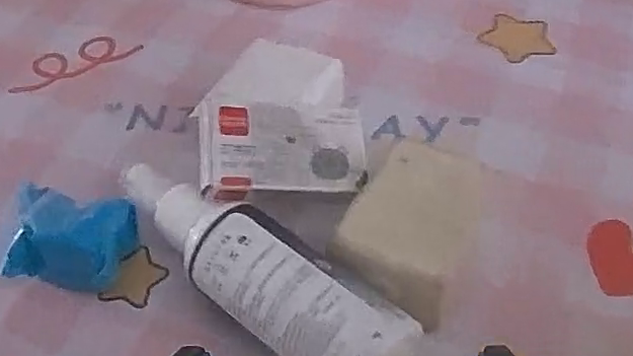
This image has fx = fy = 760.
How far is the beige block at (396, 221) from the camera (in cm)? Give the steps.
True size ≈ 4.2 cm
Opposite edges: (352, 202), (471, 253)
Apparent size = √((471 − 352)² + (253 − 202)²) = 129 px
Depth = focal length × true size ÷ apparent size = 760 × 4.2 ÷ 129 = 24.7 cm
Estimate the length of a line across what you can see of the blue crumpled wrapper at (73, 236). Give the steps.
True size ≈ 3.2 cm
Opposite edges: (62, 289), (81, 202)
Apparent size = √((81 − 62)² + (289 − 202)²) = 89 px
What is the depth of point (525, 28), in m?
0.348
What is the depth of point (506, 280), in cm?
25.9
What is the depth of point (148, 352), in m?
0.244
